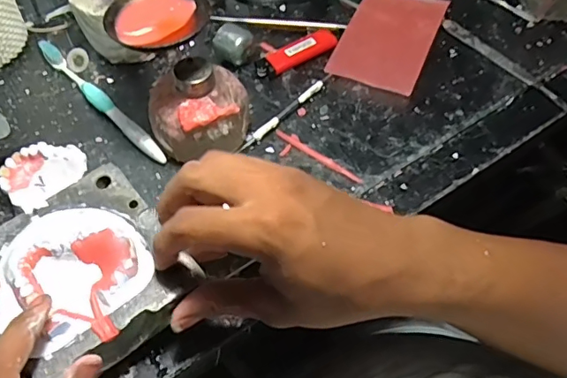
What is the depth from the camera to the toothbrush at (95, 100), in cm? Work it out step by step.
Opposite edges: (38, 42), (166, 162)
Real size across the view ≈ 15.2 cm
Apparent size = √((166 - 38)² + (162 - 42)²) = 175 px
Focal length ≈ 510 px
Depth = focal length × real size / apparent size = 510 × 15.2 / 175 = 44.3 cm
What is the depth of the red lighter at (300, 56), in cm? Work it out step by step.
Opposite edges: (255, 72), (334, 34)
Real size across the view ≈ 7.9 cm
Apparent size = √((334 - 255)² + (72 - 34)²) = 88 px
Depth = focal length × real size / apparent size = 510 × 7.9 / 88 = 45.8 cm
